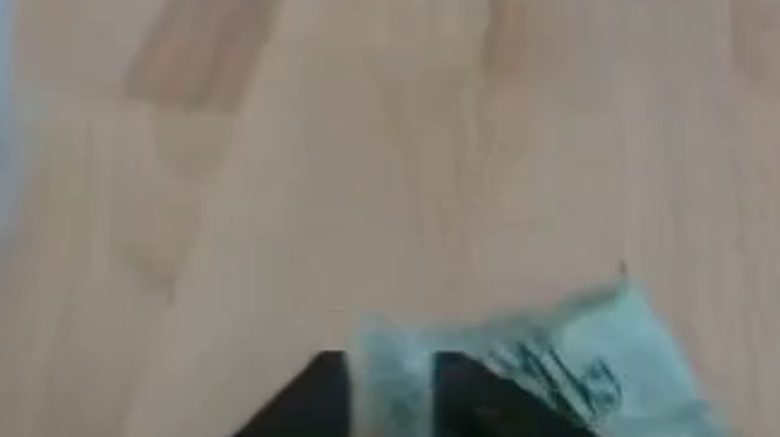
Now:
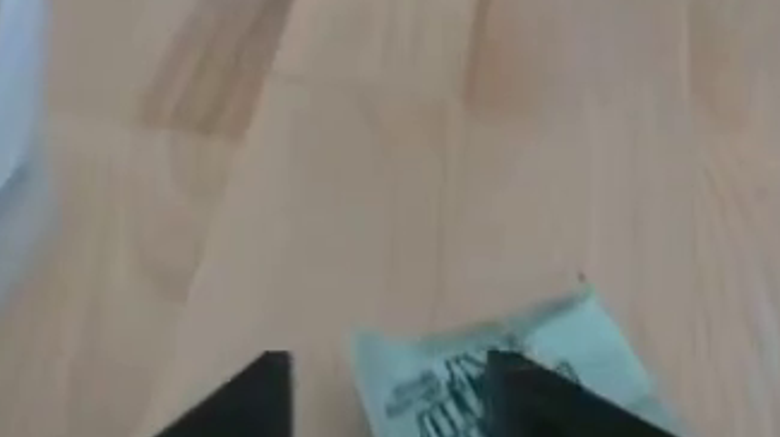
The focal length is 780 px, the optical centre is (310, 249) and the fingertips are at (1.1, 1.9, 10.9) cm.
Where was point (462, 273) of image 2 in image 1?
[485, 263]
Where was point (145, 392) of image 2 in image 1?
[127, 393]
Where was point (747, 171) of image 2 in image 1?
out of view
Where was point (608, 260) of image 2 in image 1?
[648, 249]
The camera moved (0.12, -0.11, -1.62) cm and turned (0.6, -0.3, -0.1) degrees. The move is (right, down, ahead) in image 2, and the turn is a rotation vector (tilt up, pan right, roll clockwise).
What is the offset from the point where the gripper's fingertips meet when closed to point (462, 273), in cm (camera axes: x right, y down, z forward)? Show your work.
Match in image 1: (485, 263)
Lens distortion: small
Corrected for the turn = (485, 263) rotated by (-0.6, 0.3, 0.1) degrees = (489, 272)
Parallax in x = 489 - 462 = 27 px
Pixels from centre = 489 - 310 = 179 px
Depth = (focal length * move right - pixels from centre * move ahead) / parallax = (780 * 0.12 - 179 * (-1.62)) / 27 = (93.6 - (-289.98)) / 27 = 383.58 / 27 = 14.2 cm
Right of the camera = (x - centre x) * depth / focal length = (462 - 310) * 14.2 / 780 = 2.8 cm
Down from the camera = (y - centre y) * depth / focal length = (273 - 249) * 14.2 / 780 = 0.4 cm
Offset = (right, down, depth) - fingertips = (2.8, 0.4, 14.2) - (1.1, 1.9, 10.9) = (1.7, -1.5, 3.3) cm
Would the fingertips close on that exact spot? no
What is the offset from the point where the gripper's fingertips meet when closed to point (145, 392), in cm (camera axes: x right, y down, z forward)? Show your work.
Match in image 1: (127, 393)
Lens distortion: small
Corrected for the turn = (127, 393) rotated by (-0.6, 0.3, 0.1) degrees = (131, 401)
Parallax in x = 131 - 145 = -14 px
Pixels from centre = 131 - 310 = -179 px
Depth = (focal length * move right - pixels from centre * move ahead) / parallax = (780 * 0.12 - (-179) * (-1.62)) / (-14) = (93.6 - 289.98) / (-14) = -196.38 / (-14) = 14.0 cm
Right of the camera = (x - centre x) * depth / focal length = (145 - 310) * 14.0 / 780 = -3.0 cm
Down from the camera = (y - centre y) * depth / focal length = (392 - 249) * 14.0 / 780 = 2.6 cm
Offset = (right, down, depth) - fingertips = (-3.0, 2.6, 14.0) - (1.1, 1.9, 10.9) = (-4.1, 0.7, 3.1) cm
Would the fingertips close on that exact spot? no
